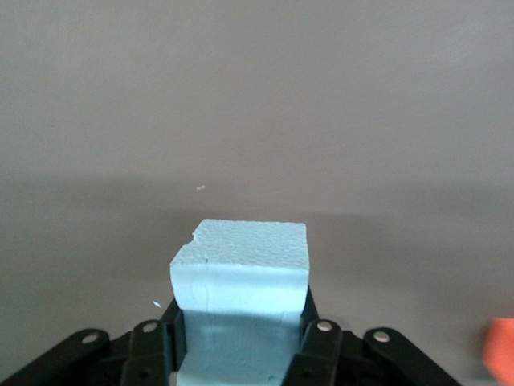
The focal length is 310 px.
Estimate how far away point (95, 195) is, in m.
0.32
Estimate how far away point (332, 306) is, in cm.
34.4
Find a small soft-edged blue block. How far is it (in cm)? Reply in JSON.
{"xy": [239, 277], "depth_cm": 12.1}
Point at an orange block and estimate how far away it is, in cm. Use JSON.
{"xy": [499, 351], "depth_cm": 33.2}
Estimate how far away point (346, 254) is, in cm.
32.6
